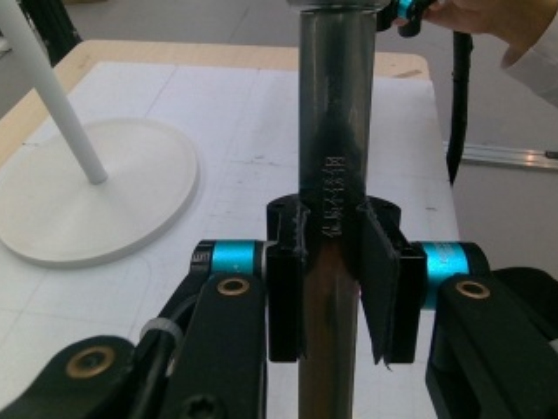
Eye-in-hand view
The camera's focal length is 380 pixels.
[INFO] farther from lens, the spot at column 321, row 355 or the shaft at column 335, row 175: the spot at column 321, row 355
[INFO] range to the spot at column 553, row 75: 35 cm
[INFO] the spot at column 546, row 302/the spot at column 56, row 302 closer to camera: the spot at column 56, row 302
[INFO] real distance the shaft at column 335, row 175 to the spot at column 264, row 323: 5 cm
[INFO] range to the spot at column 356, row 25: 9 cm
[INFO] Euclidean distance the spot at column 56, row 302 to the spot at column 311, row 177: 32 cm
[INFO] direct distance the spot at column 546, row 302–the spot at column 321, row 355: 40 cm
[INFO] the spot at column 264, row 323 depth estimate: 6 cm
